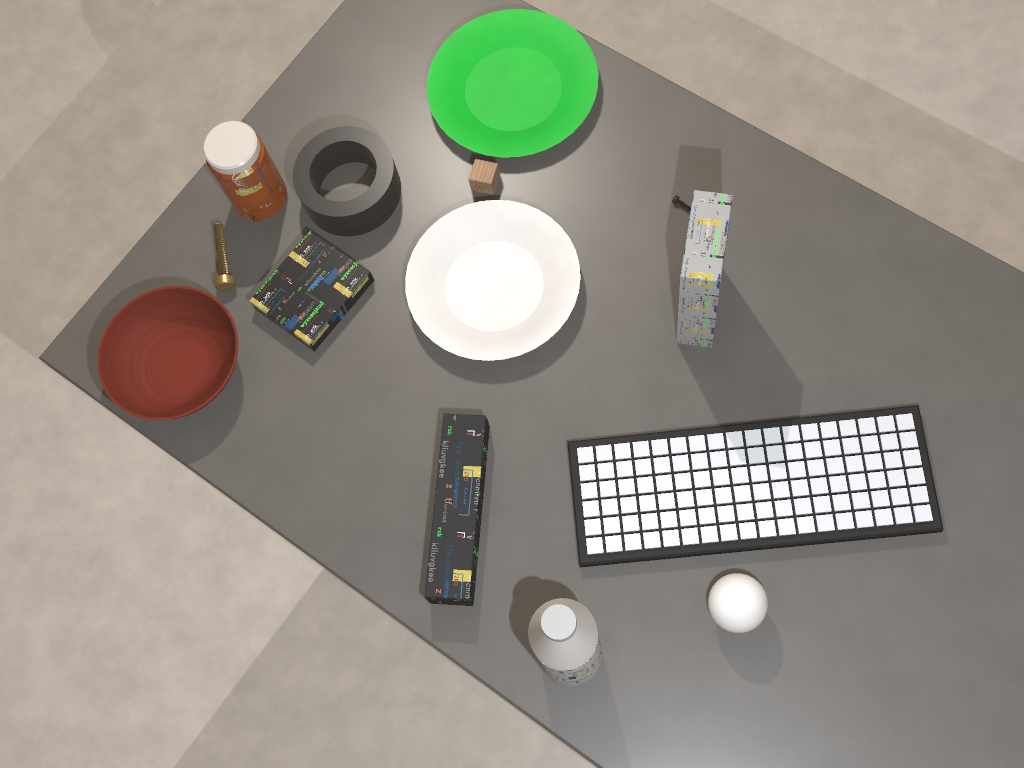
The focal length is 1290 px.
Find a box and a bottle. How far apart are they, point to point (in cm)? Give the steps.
Box: pixel (703, 267), depth ≈ 121.1 cm
Bottle: pixel (565, 641), depth ≈ 110.9 cm
Difference across the image ≈ 35.7 cm
Depth difference = 121.1 - 110.9 = 10.2 cm
Straight-line distance = √(difference across the image² + depth difference²) = √(35.7² + 10.2²) = 37.1 cm
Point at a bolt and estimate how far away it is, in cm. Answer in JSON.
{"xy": [222, 260], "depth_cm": 143.8}
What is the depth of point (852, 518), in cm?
126.9
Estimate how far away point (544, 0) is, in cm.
254.6
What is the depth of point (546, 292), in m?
1.396
